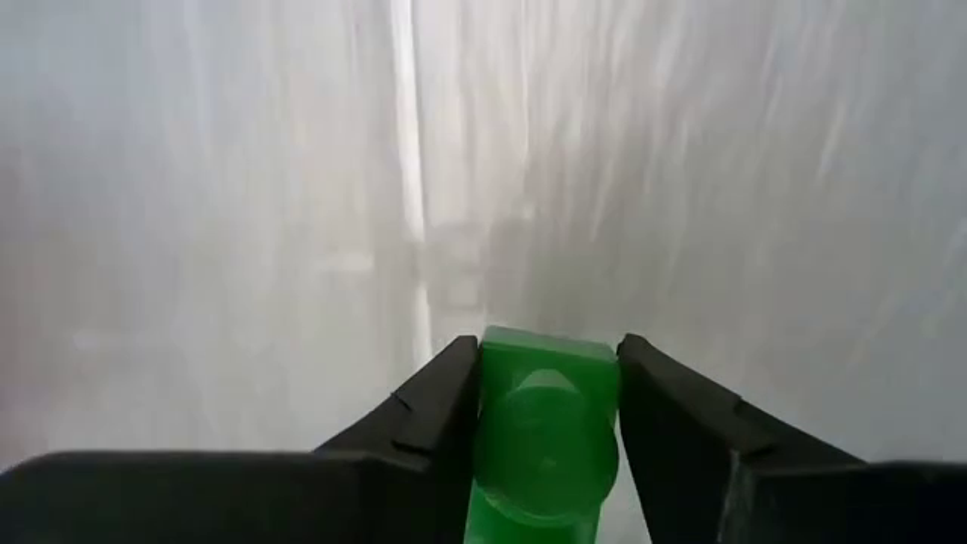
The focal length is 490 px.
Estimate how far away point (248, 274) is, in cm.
17.0
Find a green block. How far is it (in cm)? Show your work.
Position in the image: (546, 448)
Edge pixels: (478, 434), (615, 445)
Span in the image = sqrt((615 - 478)**2 + (445 - 434)**2) = 137 px
Real span ~ 2.5 cm
Depth = focal length * real span / span in the image = 490 * 2.5 / 137 = 8.9 cm
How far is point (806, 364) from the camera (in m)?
0.152
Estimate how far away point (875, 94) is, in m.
0.136
